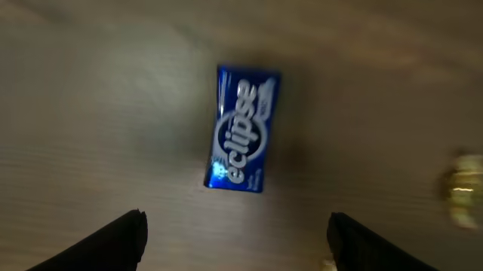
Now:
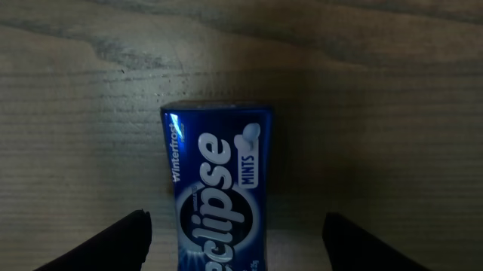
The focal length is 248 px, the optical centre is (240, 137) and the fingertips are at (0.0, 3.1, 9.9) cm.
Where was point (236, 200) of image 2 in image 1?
[254, 125]
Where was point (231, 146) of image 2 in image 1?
[256, 90]
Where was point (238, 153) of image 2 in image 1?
[260, 96]
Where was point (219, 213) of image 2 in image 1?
[243, 132]
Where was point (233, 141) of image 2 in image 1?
[258, 87]
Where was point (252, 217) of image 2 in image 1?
[262, 138]
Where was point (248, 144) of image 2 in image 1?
[266, 91]
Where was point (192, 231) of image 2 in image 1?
[224, 142]
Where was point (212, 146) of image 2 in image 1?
[245, 89]
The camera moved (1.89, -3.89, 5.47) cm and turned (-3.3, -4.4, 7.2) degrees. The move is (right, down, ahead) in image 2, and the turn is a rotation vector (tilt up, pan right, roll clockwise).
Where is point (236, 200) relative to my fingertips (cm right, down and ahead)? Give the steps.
Match in image 1: (254, 125)
Lens distortion: small
Corrected for the turn = (254, 125) rotated by (3.3, 4.4, -7.2) degrees = (271, 108)
Parallax in y = 108 - 200 = -92 px
Pixels from centre = 108 - 137 = -29 px
Depth = (focal length · move down - pixels from centre · move ahead) / parallax = (248 · (-3.89) - (-29) · 5.47) / (-92) = (-964.72 - (-158.63)) / (-92) = -806.09 / (-92) = 8.8 cm
Right of the camera = (x - centre x) · depth / focal length = (236 - 240) · 8.8 / 248 = -0.1 cm
Down from the camera = (y - centre y) · depth / focal length = (200 - 137) · 8.8 / 248 = 2.2 cm
From the fingertips = (right, down, depth) - fingertips = (-0.1, 2.2, 8.8) - (0.0, 3.1, 9.9) = (-0.1, -0.9, -1.1) cm
If I closed now, would that point be between the fingertips? maybe
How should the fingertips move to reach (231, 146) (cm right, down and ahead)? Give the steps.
Match in image 1: (256, 90)
Lens distortion: small
Corrected for the turn = (256, 90) rotated by (3.3, 4.4, -7.2) degrees = (268, 72)
Parallax in y = 72 - 146 = -74 px
Pixels from centre = 72 - 137 = -65 px
Depth = (focal length · move down - pixels from centre · move ahead) / parallax = (248 · (-3.89) - (-65) · 5.47) / (-74) = (-964.72 - (-355.55)) / (-74) = -609.17 / (-74) = 8.2 cm
Right of the camera = (x - centre x) · depth / focal length = (231 - 240) · 8.2 / 248 = -0.3 cm
Down from the camera = (y - centre y) · depth / focal length = (146 - 137) · 8.2 / 248 = 0.3 cm
From the fingertips = (right, down, depth) - fingertips = (-0.3, 0.3, 8.2) - (0.0, 3.1, 9.9) = (-0.3, -2.8, -1.7) cm
If I closed now, would that point be between the fingertips? no
